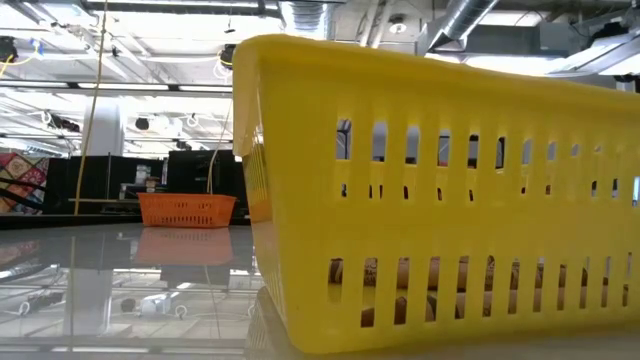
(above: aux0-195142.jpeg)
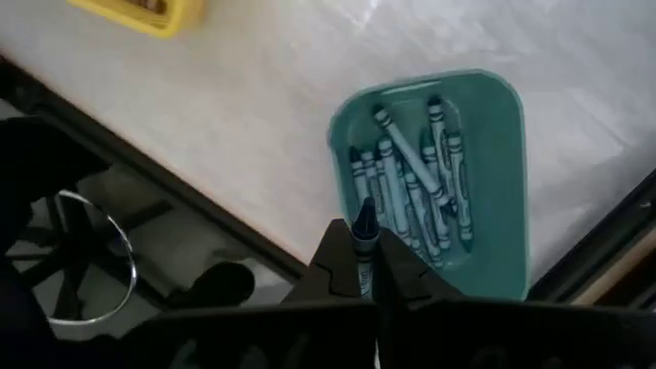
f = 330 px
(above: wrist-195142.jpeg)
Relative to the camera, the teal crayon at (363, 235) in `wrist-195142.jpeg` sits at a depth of 9.3 cm.
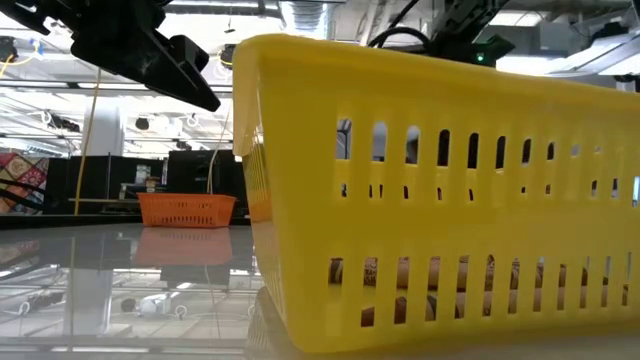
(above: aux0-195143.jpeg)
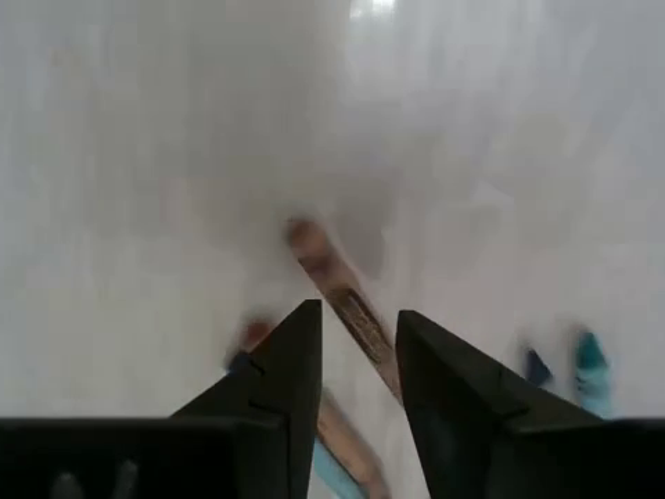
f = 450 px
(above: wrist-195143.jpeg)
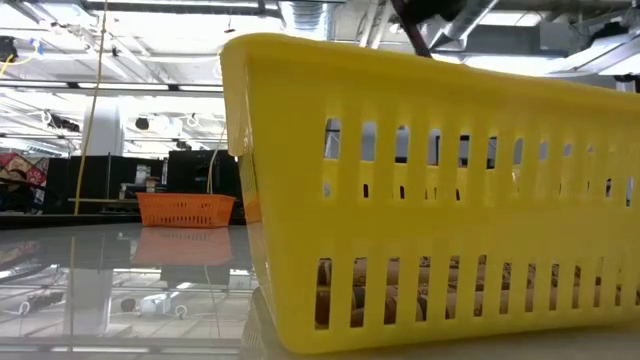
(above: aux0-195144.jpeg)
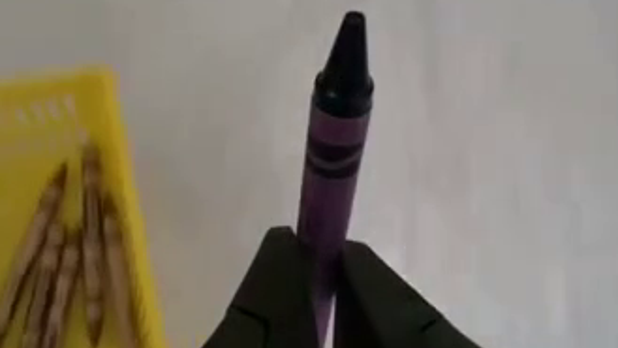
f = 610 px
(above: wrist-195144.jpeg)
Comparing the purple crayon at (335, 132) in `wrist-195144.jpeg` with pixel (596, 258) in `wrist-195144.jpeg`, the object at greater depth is pixel (596, 258) in `wrist-195144.jpeg`.
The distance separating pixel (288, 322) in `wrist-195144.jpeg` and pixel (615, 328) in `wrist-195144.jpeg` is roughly 27.6 cm.
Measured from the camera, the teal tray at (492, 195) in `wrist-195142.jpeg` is 20.7 cm away.
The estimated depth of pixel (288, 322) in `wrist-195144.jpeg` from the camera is 7.2 cm.
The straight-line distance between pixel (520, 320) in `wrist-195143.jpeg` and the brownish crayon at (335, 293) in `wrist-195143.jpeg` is 5.9 cm.
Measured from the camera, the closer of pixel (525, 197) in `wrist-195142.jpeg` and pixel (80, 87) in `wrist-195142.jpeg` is pixel (525, 197) in `wrist-195142.jpeg`.
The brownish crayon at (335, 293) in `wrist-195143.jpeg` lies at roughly 12.3 cm from the camera.
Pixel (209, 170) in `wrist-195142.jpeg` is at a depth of 23.3 cm.
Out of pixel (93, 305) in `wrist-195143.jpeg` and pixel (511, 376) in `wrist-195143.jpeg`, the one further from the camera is pixel (93, 305) in `wrist-195143.jpeg`.
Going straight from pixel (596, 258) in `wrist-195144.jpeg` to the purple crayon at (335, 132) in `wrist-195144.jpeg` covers 26.3 cm.
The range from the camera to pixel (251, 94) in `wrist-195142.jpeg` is 22.2 cm.
